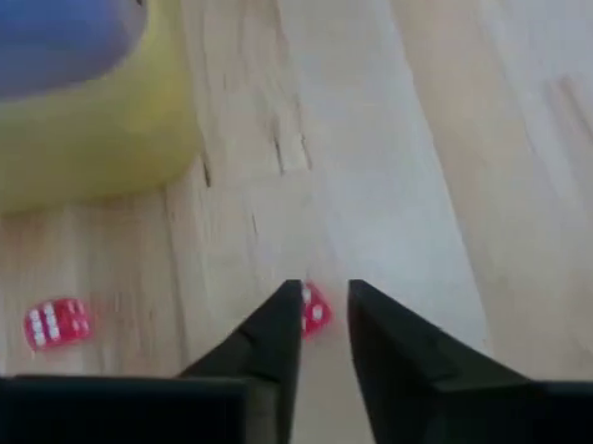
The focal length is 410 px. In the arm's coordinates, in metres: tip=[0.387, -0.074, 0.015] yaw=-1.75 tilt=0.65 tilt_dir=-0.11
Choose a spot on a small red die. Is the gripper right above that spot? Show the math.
Small red die: pixel (312, 309)
Going straight down, the gripper lands at: (323, 302)
Offset right in the picture ≈ -0.004 m
Offset up in the picture ≈ -0.003 m
Picture right, in the arm's axes = (cos(yaw), sin(yaw)) = (cos(-1.75), sin(-1.75)) = (-0.178, -0.984)
Picture up, in the arm's axes = (-sin(yaw), cos(yaw)) = (0.984, -0.178)
Move = offset right · picture right + offset up · picture up = -0.004 · (-0.178, -0.984) + (-0.003) · (0.984, -0.178) = (-0.002, 0.004) m
Goal = tip + move = (0.387, -0.074) + (-0.002, 0.004) = (0.385, -0.070) m
Distance to move = √((-0.002)² + 0.004²) = 0.004 m
Lined up (within 0.02 m)? 0.004 < 0.02, so yes
